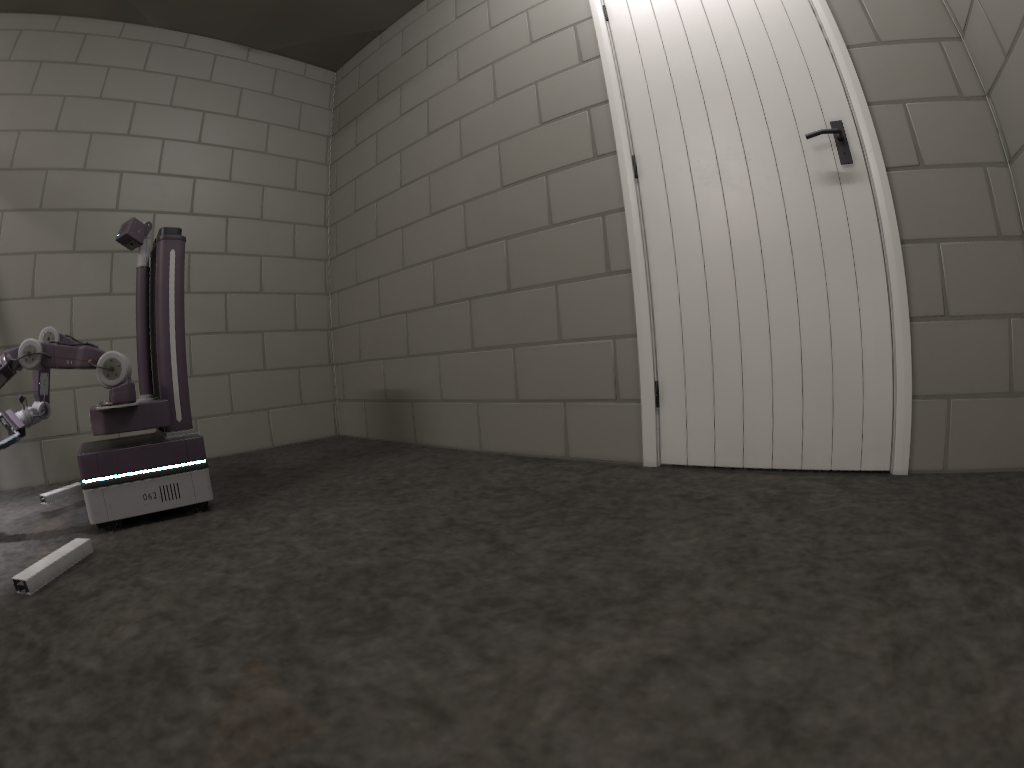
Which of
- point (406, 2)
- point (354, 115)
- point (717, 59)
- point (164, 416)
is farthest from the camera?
point (354, 115)

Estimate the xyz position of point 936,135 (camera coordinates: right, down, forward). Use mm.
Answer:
(1260, -738, 809)

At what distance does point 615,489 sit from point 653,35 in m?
1.628

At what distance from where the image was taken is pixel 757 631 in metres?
0.524

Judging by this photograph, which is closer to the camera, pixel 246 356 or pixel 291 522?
pixel 291 522

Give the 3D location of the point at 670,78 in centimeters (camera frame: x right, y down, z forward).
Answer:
(56.3, -108.5, 132.4)

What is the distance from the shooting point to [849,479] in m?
1.064

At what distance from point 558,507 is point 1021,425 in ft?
4.718

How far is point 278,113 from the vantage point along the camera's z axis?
2.354 metres

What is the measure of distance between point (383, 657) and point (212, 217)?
252.7 centimetres

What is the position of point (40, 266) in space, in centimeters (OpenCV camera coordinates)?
(-227.8, -56.8, 134.0)

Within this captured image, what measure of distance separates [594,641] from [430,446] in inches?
68.89

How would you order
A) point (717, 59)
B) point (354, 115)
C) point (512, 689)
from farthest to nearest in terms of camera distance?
1. point (354, 115)
2. point (717, 59)
3. point (512, 689)

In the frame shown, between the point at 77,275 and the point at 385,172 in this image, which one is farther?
the point at 385,172

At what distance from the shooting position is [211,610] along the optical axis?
63.8 cm

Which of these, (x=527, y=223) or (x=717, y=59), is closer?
(x=717, y=59)

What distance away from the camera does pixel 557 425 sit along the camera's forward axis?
1770 mm

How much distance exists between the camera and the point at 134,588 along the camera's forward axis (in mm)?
663

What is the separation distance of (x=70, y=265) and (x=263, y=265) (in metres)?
1.155

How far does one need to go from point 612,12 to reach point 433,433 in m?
2.072

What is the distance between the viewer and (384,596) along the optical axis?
743 mm

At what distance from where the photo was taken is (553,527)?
1.051 meters

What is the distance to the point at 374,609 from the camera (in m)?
0.695
